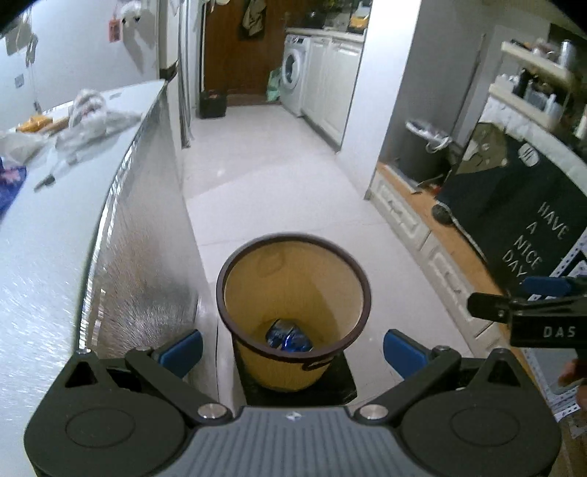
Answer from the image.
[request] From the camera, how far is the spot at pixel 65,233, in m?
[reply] 0.13 meters
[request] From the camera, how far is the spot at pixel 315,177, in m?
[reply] 1.63 meters
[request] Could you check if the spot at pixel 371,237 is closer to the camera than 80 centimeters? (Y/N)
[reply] N
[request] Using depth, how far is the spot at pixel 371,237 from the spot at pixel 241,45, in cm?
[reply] 260 centimeters
